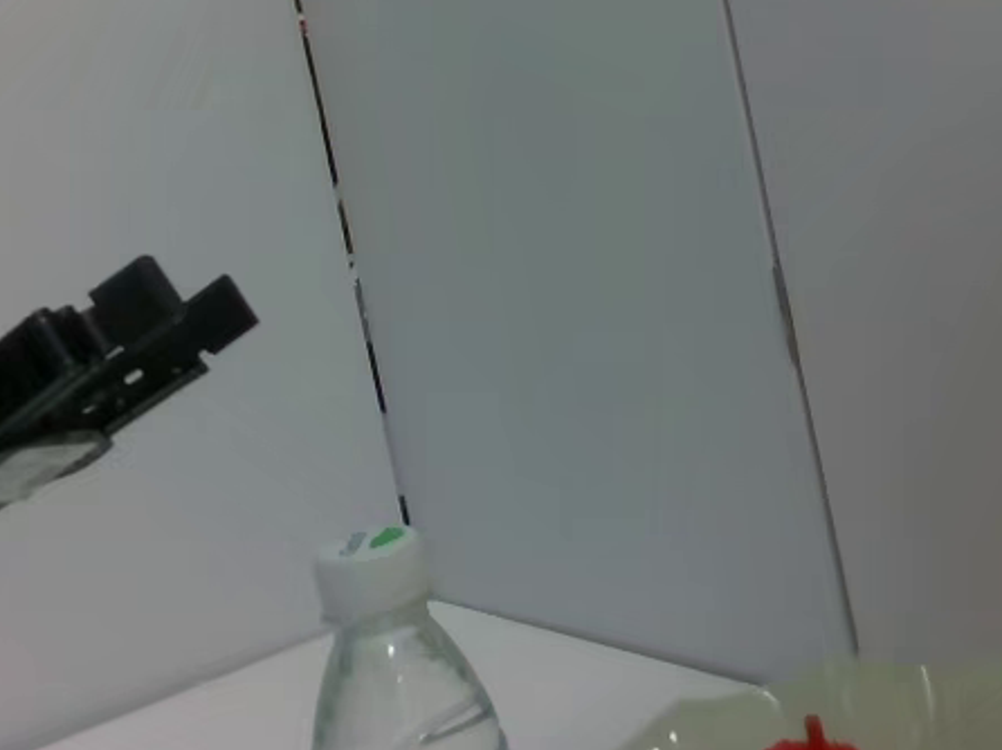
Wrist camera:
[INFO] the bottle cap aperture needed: 3.1 cm
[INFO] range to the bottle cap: 38.6 cm
